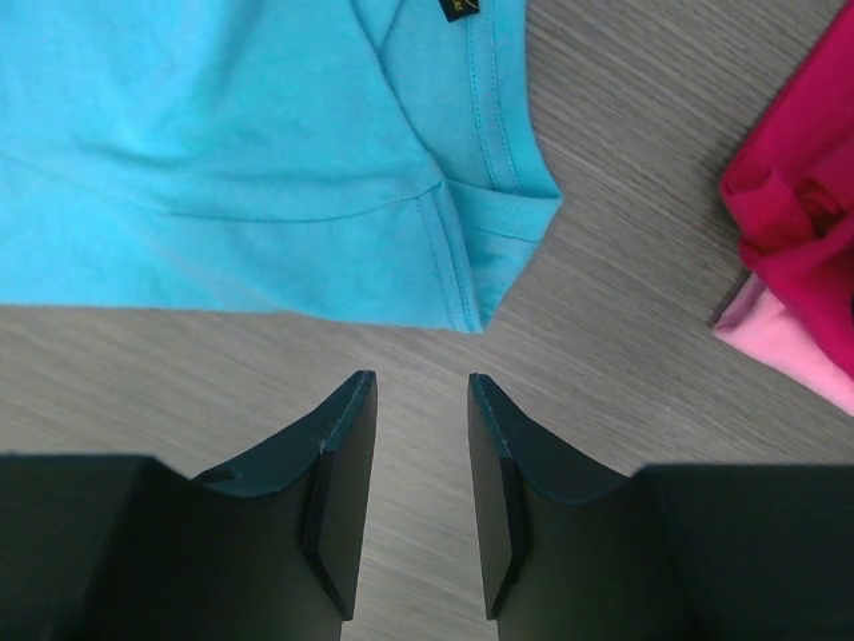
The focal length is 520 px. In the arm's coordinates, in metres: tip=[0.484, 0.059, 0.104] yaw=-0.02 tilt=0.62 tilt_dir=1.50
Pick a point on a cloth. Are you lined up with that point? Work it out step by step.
Cloth: at (322, 159)
Going straight down, the gripper lands at: (415, 313)
Error right in the image ~ -0.037 m
Error up in the image ~ 0.063 m
Image right, in the arm's axes = (cos(yaw), sin(yaw)) = (cos(-0.02), sin(-0.02)) = (1.000, -0.020)
Image up, in the arm's axes = (-sin(yaw), cos(yaw)) = (0.020, 1.000)
Move = error right * image right + error up * image up = -0.037 * (1.000, -0.020) + 0.063 * (0.020, 1.000) = (-0.036, 0.064) m
New position = tip + move = (0.484, 0.059) + (-0.036, 0.064) = (0.448, 0.123) m
Distance to move = sqrt((-0.036)**2 + 0.064**2) = 0.073 m
Lined up (within 0.02 m)? 0.073 >= 0.02, so no
